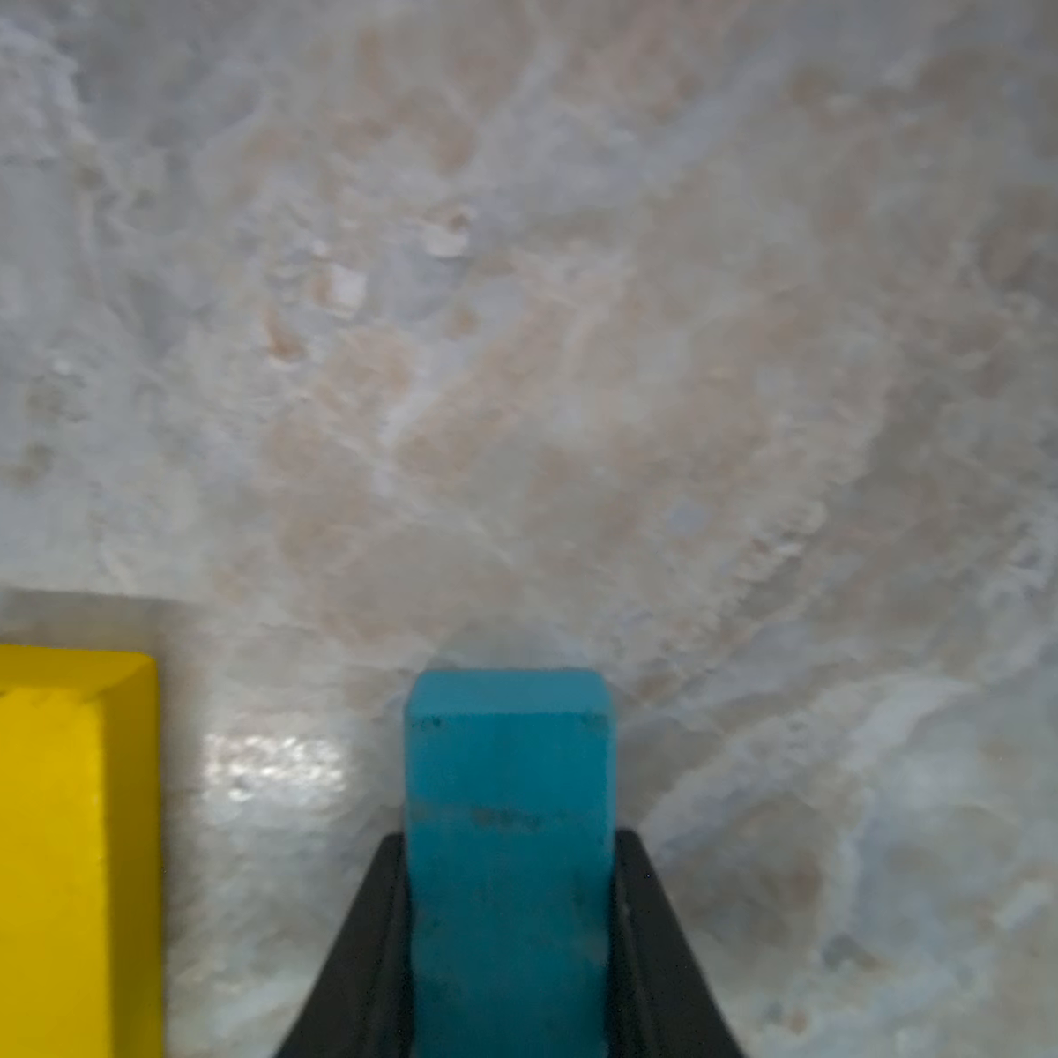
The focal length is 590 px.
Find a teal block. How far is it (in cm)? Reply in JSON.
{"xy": [509, 736], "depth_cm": 7.9}
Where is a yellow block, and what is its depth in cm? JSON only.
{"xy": [20, 729], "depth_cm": 8.1}
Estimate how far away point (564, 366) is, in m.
0.090
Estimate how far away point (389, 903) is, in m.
0.079
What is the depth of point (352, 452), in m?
0.091
